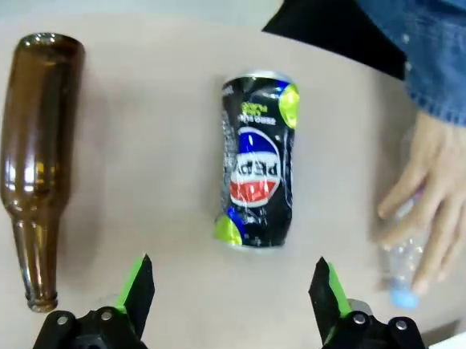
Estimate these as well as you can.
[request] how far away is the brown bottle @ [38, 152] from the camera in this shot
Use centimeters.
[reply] 15.9 centimeters
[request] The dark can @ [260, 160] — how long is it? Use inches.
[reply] 4.4 inches
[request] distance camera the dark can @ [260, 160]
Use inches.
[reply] 6.9 inches
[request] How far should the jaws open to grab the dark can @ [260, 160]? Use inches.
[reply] 1.8 inches
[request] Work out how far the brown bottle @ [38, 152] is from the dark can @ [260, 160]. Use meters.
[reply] 0.139 meters
